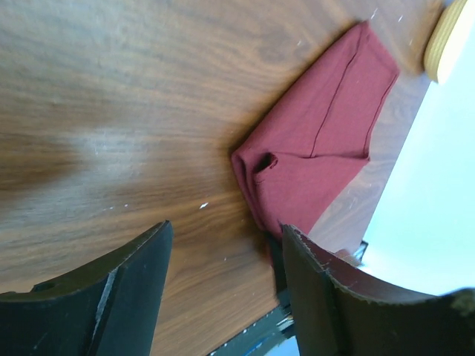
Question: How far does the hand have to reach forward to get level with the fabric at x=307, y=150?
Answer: Around 6.9 in

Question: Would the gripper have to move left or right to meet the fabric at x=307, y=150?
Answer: Right

